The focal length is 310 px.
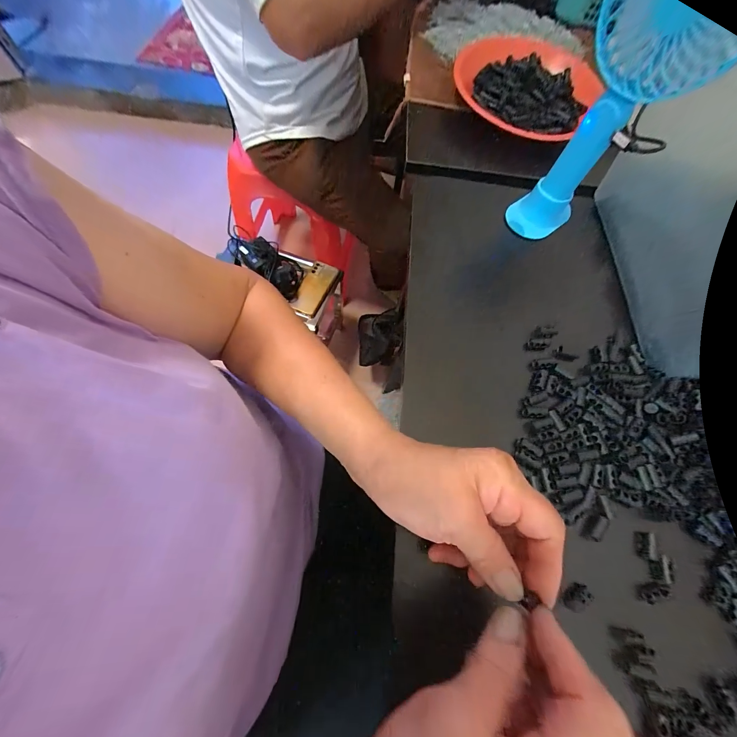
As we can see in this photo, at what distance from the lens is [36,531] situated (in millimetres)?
127

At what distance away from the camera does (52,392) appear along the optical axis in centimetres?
13.4

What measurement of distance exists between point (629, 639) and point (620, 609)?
0.054ft

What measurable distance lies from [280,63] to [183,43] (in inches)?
60.60

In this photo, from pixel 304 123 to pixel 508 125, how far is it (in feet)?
1.420

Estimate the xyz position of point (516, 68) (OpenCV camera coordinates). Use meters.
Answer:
(0.200, -0.406, 0.423)

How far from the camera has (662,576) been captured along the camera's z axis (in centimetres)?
22.4

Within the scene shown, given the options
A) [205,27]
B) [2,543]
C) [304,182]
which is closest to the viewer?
[2,543]

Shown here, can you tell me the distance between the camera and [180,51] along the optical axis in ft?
4.864

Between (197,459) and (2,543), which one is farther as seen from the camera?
(197,459)

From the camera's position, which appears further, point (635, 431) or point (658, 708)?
point (635, 431)

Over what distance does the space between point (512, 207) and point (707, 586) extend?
379 mm

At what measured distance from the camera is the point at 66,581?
13.2 centimetres

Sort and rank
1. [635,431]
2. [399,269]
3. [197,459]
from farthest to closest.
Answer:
[399,269] → [635,431] → [197,459]

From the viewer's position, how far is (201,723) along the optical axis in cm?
16.3

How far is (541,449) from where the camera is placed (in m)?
0.252

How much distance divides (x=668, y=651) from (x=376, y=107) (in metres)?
1.024

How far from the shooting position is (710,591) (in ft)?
0.742

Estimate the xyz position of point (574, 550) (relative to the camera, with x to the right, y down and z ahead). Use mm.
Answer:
(154, 137, 235)

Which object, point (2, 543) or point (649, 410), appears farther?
point (649, 410)

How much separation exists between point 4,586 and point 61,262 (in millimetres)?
135

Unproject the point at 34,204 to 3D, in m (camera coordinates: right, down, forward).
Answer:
(-0.142, -0.070, 0.132)

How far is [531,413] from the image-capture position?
10.41 inches
